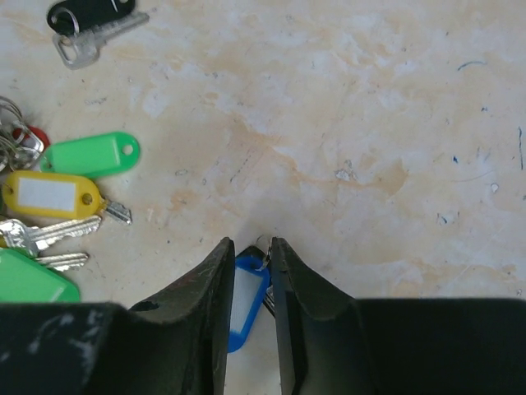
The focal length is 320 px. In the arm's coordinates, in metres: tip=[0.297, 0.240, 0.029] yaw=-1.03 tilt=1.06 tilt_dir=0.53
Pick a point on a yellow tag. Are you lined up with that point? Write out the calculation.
Yellow tag: pixel (55, 195)
Where the gripper would land if it went straight down: (254, 245)
Error right in the image ≈ -0.100 m
Error up in the image ≈ 0.023 m
Image right, in the arm's axes = (cos(yaw), sin(yaw)) = (cos(-1.03), sin(-1.03)) = (0.515, -0.857)
Image up, in the arm's axes = (-sin(yaw), cos(yaw)) = (0.857, 0.515)
Move = error right × image right + error up × image up = -0.100 × (0.515, -0.857) + 0.023 × (0.857, 0.515) = (-0.032, 0.098) m
New position = tip + move = (0.297, 0.240) + (-0.032, 0.098) = (0.265, 0.338) m
Distance to move = √((-0.032)² + 0.098²) = 0.103 m
Lined up (within 0.02 m)? 0.103 ≥ 0.02, so no
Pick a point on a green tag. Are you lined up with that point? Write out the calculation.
Green tag: pixel (108, 154)
Where the gripper would land if it went straight down: (254, 245)
Error right in the image ≈ -0.076 m
Error up in the image ≈ 0.046 m
Image right, in the arm's axes = (cos(yaw), sin(yaw)) = (cos(-1.03), sin(-1.03)) = (0.515, -0.857)
Image up, in the arm's axes = (-sin(yaw), cos(yaw)) = (0.857, 0.515)
Move = error right × image right + error up × image up = -0.076 × (0.515, -0.857) + 0.046 × (0.857, 0.515) = (0.000, 0.089) m
New position = tip + move = (0.297, 0.240) + (0.000, 0.089) = (0.297, 0.329) m
Distance to move = √(0.000² + 0.089²) = 0.089 m
Lined up (within 0.02 m)? 0.089 ≥ 0.02, so no
